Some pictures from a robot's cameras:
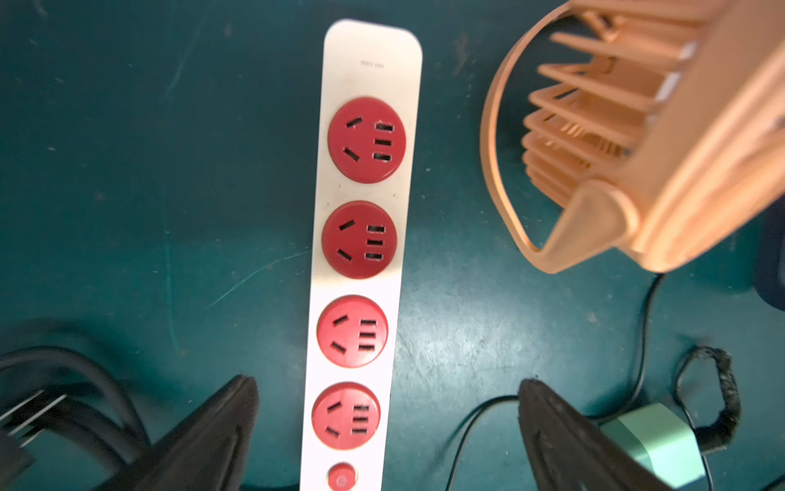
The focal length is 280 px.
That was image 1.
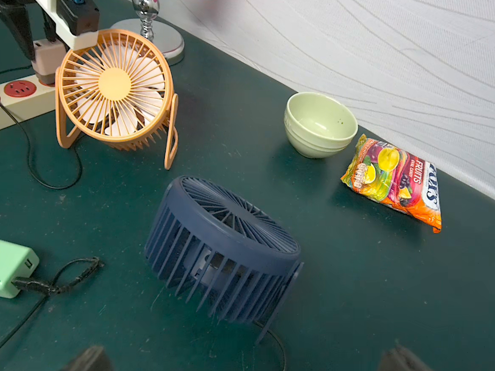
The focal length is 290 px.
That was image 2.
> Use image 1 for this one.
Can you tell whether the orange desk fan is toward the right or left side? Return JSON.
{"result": "right"}
